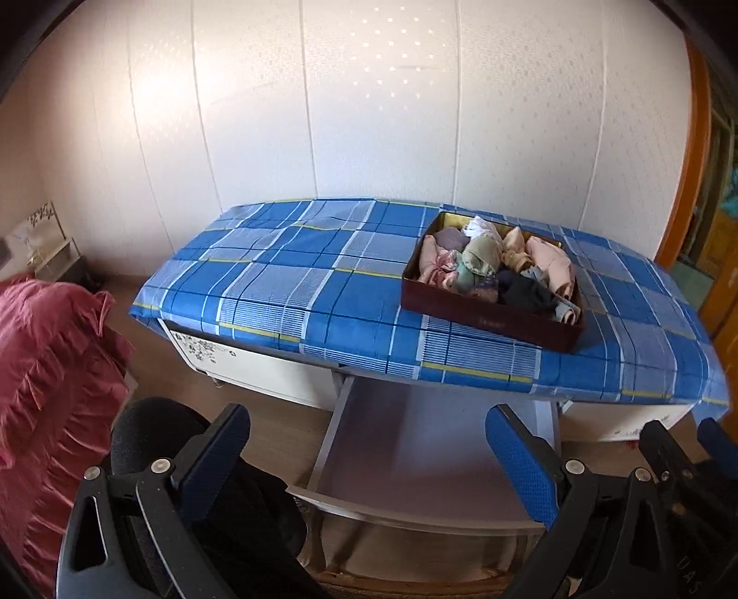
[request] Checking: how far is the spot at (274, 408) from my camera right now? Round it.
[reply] Depth: 75 centimetres.
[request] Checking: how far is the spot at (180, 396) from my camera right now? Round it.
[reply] Depth: 76 centimetres.
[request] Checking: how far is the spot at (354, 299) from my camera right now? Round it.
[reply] Depth: 43 centimetres.
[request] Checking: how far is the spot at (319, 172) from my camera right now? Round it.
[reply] Depth: 72 centimetres.
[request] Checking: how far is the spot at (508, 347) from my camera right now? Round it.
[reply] Depth: 36 centimetres.
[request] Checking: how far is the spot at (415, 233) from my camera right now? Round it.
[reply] Depth: 59 centimetres.
